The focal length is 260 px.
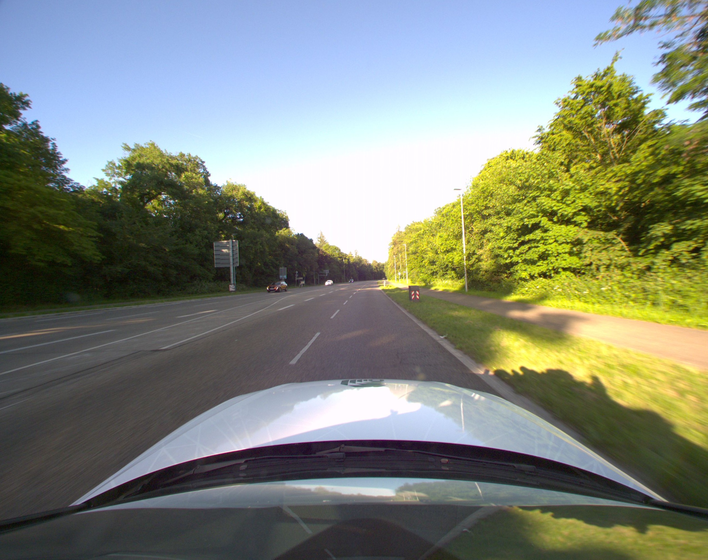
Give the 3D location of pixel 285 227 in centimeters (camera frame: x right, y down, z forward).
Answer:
(-2045, -1400, 7337)

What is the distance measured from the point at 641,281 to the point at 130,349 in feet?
52.5

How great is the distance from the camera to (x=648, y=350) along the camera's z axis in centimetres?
505

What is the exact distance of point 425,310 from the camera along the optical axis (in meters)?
11.9

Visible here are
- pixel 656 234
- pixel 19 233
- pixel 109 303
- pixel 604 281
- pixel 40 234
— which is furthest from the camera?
pixel 109 303

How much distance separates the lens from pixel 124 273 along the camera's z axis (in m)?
21.8

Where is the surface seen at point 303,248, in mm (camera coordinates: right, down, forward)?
(-15236, -7948, 72522)

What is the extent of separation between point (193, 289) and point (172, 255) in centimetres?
542

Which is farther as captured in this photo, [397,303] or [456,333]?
[397,303]

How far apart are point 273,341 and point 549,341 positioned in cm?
636

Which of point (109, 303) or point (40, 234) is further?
point (109, 303)

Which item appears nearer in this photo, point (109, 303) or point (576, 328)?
point (576, 328)

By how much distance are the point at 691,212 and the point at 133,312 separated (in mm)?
24453

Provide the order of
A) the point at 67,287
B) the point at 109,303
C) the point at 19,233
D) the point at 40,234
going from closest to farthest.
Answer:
the point at 19,233 → the point at 40,234 → the point at 67,287 → the point at 109,303

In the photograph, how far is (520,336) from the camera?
19.9ft

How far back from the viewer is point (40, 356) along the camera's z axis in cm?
581

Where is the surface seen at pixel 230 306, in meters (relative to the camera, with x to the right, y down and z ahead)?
(-8.38, 1.79, 17.28)

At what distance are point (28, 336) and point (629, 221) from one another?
2511 cm

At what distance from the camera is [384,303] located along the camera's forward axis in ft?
55.4

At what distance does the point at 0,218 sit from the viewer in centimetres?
1525

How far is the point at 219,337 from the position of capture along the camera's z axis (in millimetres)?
7565

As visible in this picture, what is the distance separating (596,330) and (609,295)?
14.3 feet

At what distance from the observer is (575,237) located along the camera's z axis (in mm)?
11750
